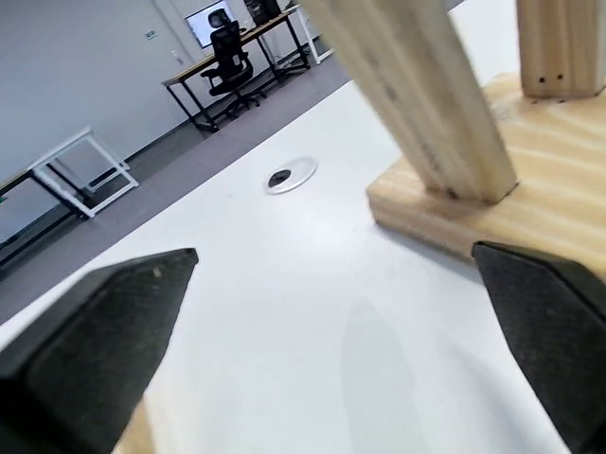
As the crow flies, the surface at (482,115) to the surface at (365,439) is 13.6cm.
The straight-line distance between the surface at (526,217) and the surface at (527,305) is 7.2cm.
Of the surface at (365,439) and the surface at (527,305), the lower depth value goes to the surface at (527,305).
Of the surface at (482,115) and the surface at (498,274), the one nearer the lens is the surface at (498,274).
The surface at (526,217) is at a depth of 12.4cm.
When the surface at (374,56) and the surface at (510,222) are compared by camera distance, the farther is the surface at (510,222).
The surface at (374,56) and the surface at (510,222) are 9.0cm apart.
